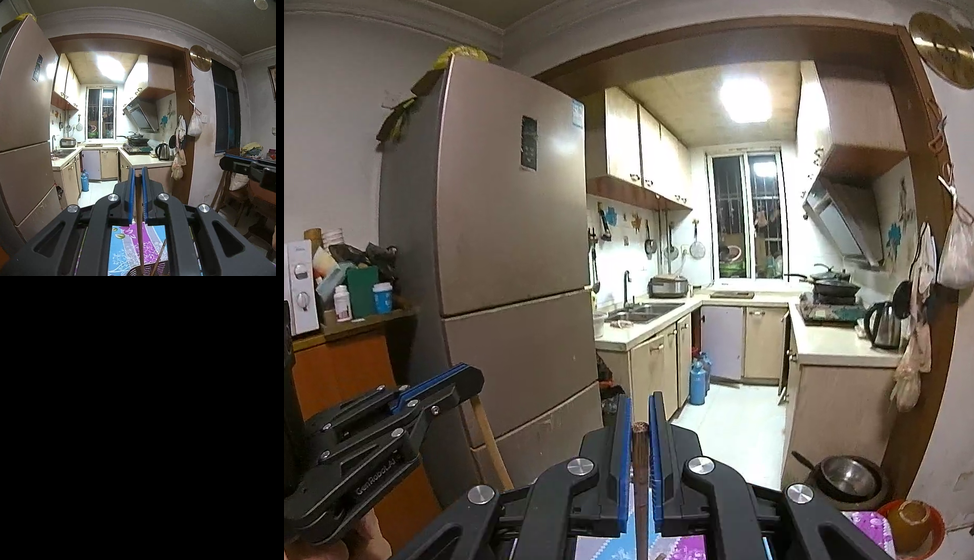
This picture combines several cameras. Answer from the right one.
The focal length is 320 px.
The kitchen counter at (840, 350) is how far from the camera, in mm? I'd estimate 1138 mm.
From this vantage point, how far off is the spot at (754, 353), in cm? That's 261.5 cm.
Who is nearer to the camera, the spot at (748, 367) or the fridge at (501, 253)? The fridge at (501, 253) is closer.
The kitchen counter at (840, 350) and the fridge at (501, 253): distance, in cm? ~131.6 cm
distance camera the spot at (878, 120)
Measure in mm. I'd estimate 930 mm.
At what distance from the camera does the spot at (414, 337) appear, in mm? The camera is 792 mm from the spot at (414, 337).
